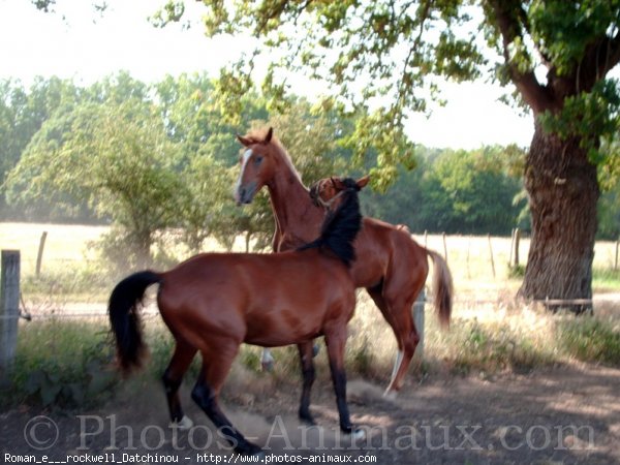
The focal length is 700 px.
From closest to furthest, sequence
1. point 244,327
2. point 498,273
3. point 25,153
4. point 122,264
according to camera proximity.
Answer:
point 244,327 < point 122,264 < point 25,153 < point 498,273

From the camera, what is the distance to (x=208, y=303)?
488cm

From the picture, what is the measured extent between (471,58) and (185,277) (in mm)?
9052

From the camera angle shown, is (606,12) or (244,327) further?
(606,12)

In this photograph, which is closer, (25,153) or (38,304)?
(38,304)

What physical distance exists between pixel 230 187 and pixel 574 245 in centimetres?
957

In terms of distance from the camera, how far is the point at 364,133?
13.3 m

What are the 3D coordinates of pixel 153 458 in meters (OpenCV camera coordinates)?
(-1.11, 1.60, 4.98)

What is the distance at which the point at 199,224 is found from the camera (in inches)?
711

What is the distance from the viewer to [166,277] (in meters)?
5.04

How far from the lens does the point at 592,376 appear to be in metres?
8.55

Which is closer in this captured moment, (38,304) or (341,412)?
(341,412)

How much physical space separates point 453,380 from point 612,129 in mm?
4107

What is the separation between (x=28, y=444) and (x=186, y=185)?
13.0 m

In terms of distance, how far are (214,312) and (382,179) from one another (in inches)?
341

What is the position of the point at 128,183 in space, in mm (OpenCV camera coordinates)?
(-4358, -1180, 16891)

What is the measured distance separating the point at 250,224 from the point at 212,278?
13084 millimetres

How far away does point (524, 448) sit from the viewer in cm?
550

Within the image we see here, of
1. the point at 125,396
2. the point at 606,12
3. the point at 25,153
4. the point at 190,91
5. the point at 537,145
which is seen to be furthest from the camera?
the point at 190,91

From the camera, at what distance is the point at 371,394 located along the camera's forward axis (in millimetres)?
7078

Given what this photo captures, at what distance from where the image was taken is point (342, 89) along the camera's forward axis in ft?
43.4

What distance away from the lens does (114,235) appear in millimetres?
17766

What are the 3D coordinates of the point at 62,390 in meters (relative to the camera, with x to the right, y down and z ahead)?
(-2.08, 1.32, 5.91)
